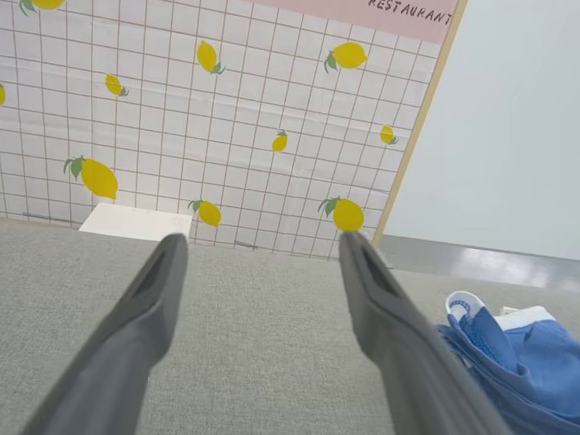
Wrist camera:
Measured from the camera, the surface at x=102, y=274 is 31.5cm away.
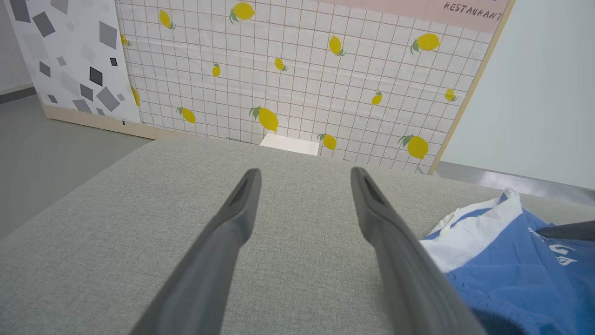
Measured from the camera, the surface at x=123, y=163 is 34.4cm away.
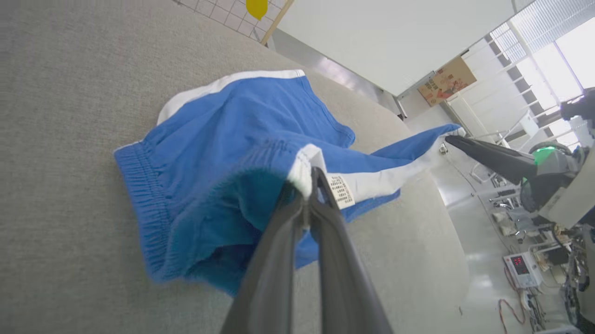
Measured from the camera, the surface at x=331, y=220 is 7.6cm away.
